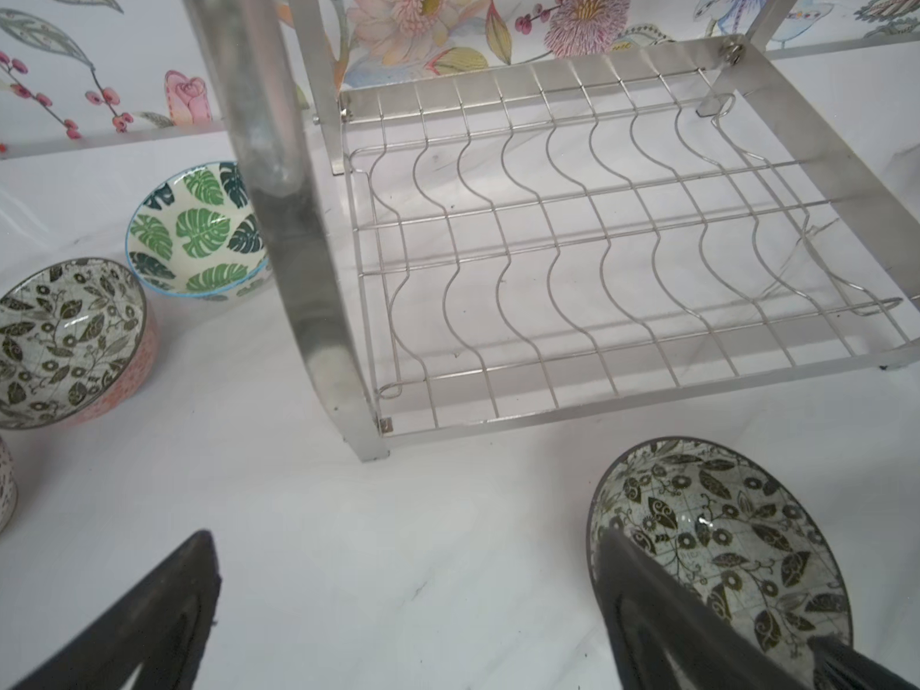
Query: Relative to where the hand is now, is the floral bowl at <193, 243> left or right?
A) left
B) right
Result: A
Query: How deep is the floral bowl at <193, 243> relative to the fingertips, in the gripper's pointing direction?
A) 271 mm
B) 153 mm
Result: A
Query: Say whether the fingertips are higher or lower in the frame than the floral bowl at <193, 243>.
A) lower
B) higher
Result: A
